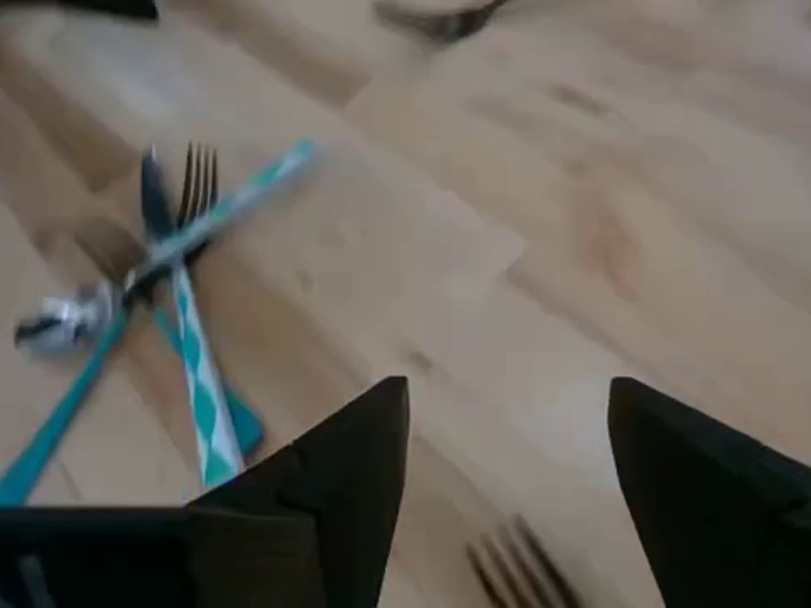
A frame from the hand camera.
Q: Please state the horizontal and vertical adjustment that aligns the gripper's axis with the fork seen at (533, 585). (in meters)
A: 0.014 meters to the right, then 0.104 meters down
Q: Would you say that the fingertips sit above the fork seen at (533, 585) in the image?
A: yes
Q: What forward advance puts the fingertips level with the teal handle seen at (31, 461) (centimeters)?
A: 11.8 centimeters
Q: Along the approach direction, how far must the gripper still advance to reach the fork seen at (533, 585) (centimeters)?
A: 4.9 centimeters
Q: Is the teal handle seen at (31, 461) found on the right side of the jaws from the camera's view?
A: no
